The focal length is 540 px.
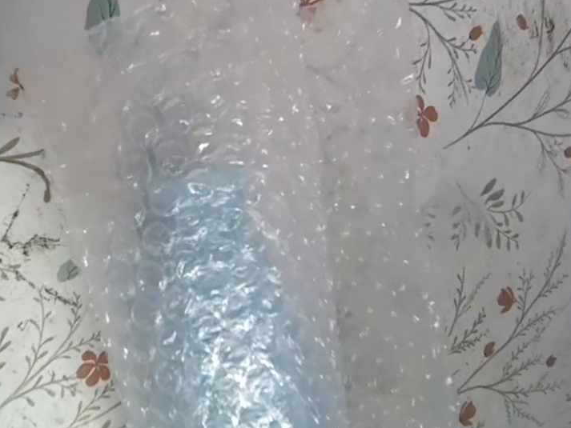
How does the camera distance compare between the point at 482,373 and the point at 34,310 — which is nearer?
the point at 34,310

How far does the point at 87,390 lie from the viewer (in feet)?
0.635

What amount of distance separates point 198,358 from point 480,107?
0.621ft

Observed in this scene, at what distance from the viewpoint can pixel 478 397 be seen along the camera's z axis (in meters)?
0.318

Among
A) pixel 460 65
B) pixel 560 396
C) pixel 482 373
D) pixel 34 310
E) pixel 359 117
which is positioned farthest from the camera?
pixel 560 396

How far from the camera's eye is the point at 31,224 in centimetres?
17.4

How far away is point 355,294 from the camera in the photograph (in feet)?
0.856

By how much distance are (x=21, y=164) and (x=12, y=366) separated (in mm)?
69

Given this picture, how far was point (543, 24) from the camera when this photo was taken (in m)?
0.314

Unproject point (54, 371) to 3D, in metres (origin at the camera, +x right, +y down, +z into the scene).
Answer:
(-0.085, 0.055, 0.185)

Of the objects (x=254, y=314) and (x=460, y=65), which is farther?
(x=460, y=65)

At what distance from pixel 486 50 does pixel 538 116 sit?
4.8 centimetres

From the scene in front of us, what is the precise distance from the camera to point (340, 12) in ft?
0.794

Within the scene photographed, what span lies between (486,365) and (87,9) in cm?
25.7

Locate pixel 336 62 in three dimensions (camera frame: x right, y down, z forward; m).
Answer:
(0.018, -0.061, 0.243)

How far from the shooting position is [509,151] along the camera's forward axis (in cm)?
31.0

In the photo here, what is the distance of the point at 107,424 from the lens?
0.655ft

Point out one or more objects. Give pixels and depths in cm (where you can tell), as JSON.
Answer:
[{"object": "blue vase", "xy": [230, 382], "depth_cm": 18.1}, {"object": "bubble wrap", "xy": [272, 66]}]
